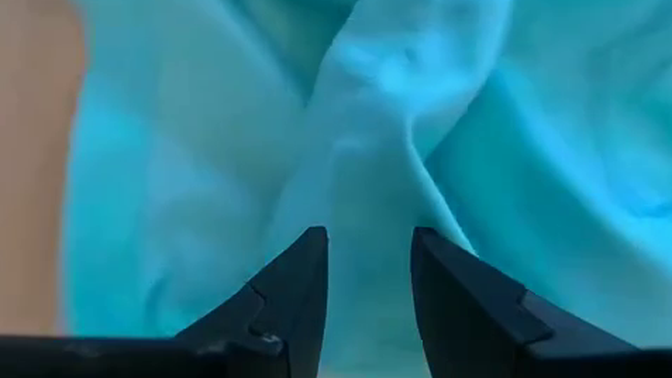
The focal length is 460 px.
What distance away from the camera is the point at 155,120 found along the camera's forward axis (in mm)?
149

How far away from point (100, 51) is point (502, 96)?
0.135 m

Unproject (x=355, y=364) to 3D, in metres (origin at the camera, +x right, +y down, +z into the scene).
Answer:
(0.006, 0.052, 0.139)

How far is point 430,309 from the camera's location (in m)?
0.091

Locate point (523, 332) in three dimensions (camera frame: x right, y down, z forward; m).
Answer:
(0.025, 0.019, 0.062)

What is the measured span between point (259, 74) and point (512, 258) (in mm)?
102

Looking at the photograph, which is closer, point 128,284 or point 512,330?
point 512,330

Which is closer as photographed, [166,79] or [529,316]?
[529,316]

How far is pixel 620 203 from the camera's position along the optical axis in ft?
0.501

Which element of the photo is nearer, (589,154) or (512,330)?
(512,330)

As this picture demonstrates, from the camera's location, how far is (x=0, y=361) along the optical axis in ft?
0.115

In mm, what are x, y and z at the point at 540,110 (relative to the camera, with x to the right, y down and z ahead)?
(68, -26, 154)

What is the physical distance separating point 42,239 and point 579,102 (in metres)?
0.187

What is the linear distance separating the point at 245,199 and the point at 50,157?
67 mm

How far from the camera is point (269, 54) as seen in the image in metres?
0.152

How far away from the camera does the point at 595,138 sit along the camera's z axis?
0.518 ft

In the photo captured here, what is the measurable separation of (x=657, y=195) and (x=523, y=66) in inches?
2.45

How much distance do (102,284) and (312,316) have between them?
0.098 meters

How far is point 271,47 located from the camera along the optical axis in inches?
6.00

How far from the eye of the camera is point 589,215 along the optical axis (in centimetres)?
14.6

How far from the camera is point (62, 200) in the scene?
0.146 m
